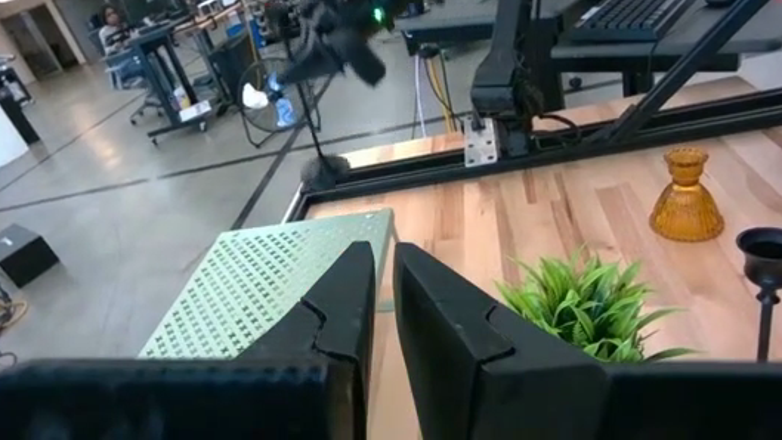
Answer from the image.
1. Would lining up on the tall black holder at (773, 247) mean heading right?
Yep
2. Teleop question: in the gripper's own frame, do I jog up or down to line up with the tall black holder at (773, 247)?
Down
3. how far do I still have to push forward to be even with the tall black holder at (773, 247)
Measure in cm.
~15.9 centimeters
